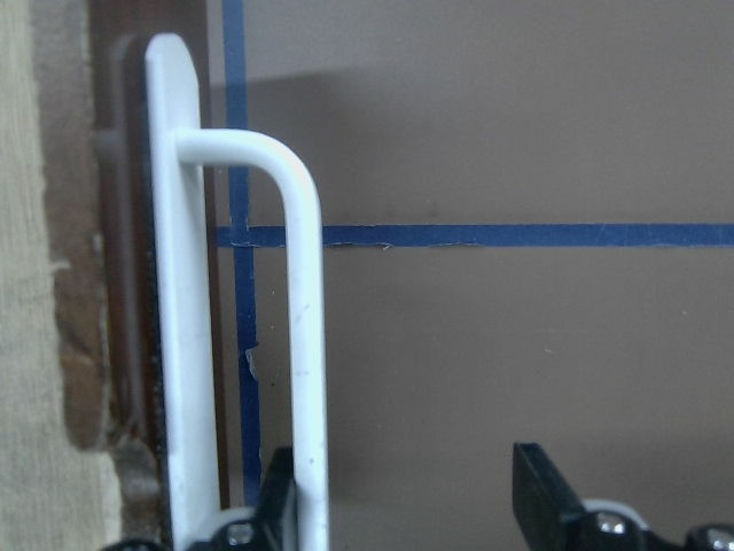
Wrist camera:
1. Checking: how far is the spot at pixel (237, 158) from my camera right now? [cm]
14.0 centimeters
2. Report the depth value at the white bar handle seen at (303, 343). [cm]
14.2 centimeters
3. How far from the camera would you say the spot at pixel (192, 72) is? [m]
0.151 meters
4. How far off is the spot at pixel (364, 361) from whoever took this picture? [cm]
25.3 centimeters
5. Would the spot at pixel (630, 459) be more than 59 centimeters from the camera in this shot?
no
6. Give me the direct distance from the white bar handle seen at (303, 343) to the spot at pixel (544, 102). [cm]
15.7 centimeters
